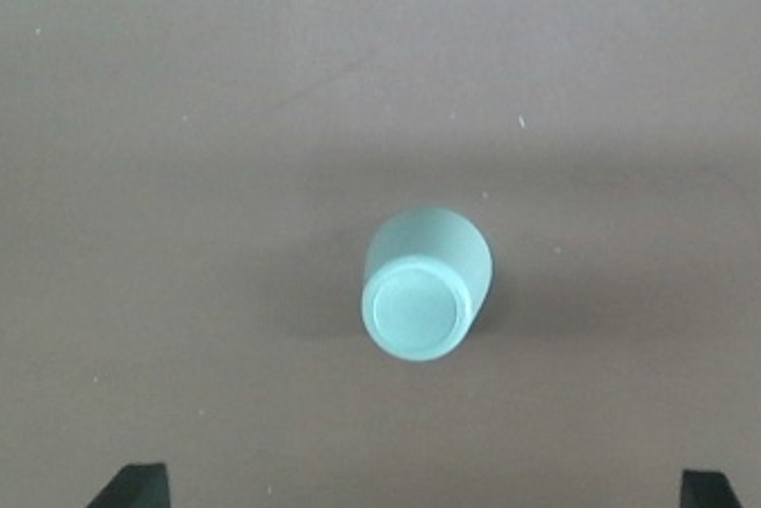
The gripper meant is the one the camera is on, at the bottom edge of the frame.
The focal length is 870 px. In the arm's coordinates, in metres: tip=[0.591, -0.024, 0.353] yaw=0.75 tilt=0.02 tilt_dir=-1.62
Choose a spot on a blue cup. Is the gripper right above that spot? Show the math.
Blue cup: pixel (428, 260)
Going straight down, the gripper lands at: (477, 197)
Gap right in the picture ~ -0.023 m
Gap up in the picture ~ -0.018 m
Picture right, in the arm's axes = (cos(yaw), sin(yaw)) = (cos(0.75), sin(0.75)) = (0.732, 0.682)
Picture up, in the arm's axes = (-sin(yaw), cos(yaw)) = (-0.682, 0.732)
Move = gap right * picture right + gap up * picture up = -0.023 * (0.732, 0.682) + (-0.018) * (-0.682, 0.732) = (-0.005, -0.029) m
Goal = tip + move = (0.591, -0.024) + (-0.005, -0.029) = (0.586, -0.053) m
Distance to move = sqrt((-0.005)**2 + (-0.029)**2) = 0.029 m
Lined up (within 0.02 m)? 0.029 >= 0.02, so no
